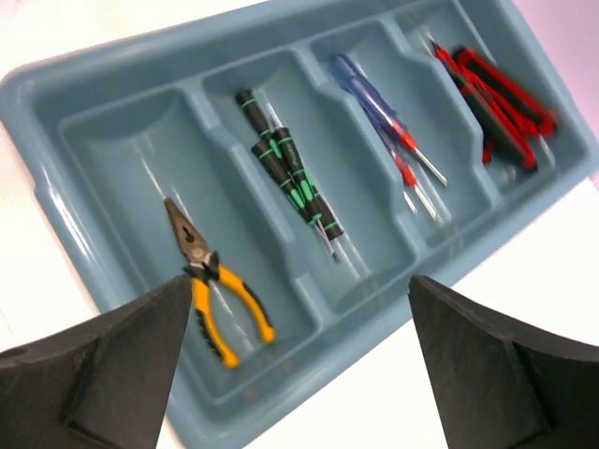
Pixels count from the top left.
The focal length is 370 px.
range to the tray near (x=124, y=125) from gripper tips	10.1 inches
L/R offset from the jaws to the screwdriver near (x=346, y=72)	Right by 2.1 inches
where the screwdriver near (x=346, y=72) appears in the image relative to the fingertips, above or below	Above
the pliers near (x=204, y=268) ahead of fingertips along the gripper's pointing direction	4.3 inches
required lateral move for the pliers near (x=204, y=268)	Left
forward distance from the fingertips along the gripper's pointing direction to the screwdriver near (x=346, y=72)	12.5 inches
